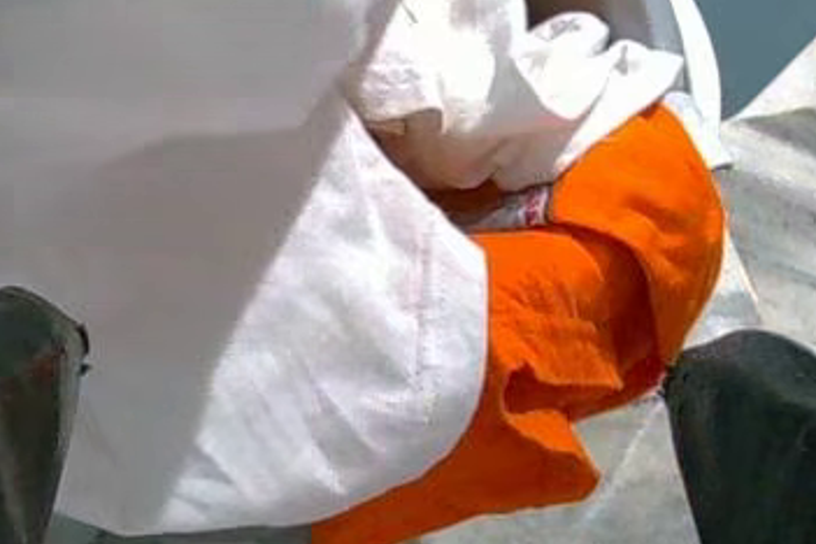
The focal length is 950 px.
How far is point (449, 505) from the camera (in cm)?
30.5
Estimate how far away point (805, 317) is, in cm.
105.1
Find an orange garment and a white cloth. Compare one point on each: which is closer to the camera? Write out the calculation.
Orange garment: pixel (598, 294), depth ≈ 28.6 cm
White cloth: pixel (475, 96), depth ≈ 31.7 cm
Compare the depths: 28.6 < 31.7
Closer to the camera: orange garment
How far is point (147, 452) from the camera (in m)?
0.252
